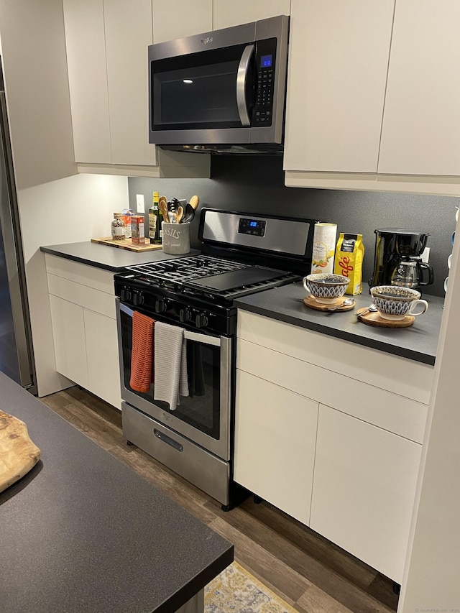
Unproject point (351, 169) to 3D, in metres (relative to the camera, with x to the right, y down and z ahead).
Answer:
(0.42, -0.47, 1.63)

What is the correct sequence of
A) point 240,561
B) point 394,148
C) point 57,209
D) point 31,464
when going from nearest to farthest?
point 31,464
point 394,148
point 240,561
point 57,209

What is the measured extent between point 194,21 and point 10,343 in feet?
6.77

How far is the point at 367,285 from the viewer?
2.05 m

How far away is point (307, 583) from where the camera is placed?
1707 millimetres

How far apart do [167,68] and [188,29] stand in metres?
0.18

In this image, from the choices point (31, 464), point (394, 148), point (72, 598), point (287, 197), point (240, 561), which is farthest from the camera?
point (287, 197)

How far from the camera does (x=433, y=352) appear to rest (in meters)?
1.35

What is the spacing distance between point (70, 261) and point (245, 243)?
0.99 metres

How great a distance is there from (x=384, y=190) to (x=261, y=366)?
0.76 m

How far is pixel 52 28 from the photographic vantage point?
101 inches

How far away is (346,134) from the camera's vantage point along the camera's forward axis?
1616mm

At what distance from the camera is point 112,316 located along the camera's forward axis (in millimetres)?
2432

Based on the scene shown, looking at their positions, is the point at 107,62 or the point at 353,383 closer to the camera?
the point at 353,383

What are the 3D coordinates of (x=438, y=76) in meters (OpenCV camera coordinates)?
(0.61, -0.67, 1.38)

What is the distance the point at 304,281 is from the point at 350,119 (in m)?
0.58

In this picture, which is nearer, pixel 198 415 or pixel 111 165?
pixel 198 415

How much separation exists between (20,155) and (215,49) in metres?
1.30

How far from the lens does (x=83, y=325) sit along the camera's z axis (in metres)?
2.67

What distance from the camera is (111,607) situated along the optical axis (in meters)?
0.58

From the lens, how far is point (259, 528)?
1961 millimetres

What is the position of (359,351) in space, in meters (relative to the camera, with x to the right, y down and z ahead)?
(0.41, 0.14, 1.49)
